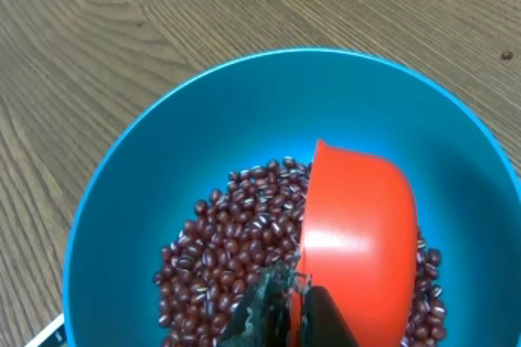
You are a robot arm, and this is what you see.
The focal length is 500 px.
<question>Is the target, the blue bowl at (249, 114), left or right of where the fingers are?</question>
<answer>Left</answer>
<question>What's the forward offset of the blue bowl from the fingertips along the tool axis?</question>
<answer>15.0 centimeters</answer>
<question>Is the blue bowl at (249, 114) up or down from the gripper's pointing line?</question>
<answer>Down</answer>
